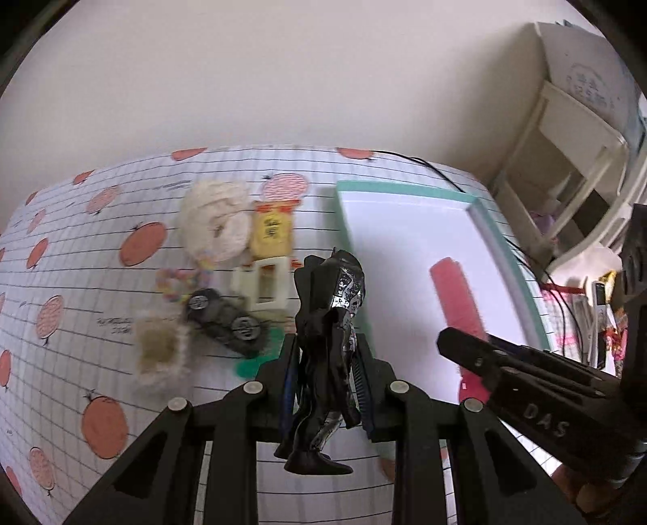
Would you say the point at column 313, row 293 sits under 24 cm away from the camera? Yes.
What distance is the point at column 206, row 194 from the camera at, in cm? Approximately 23.0 cm.
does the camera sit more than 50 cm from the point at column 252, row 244 No.
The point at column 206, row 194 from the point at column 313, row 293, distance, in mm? Approximately 192 mm.
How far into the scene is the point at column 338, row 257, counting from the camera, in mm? Approximately 118 mm.
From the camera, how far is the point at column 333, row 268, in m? Approximately 0.112 m.
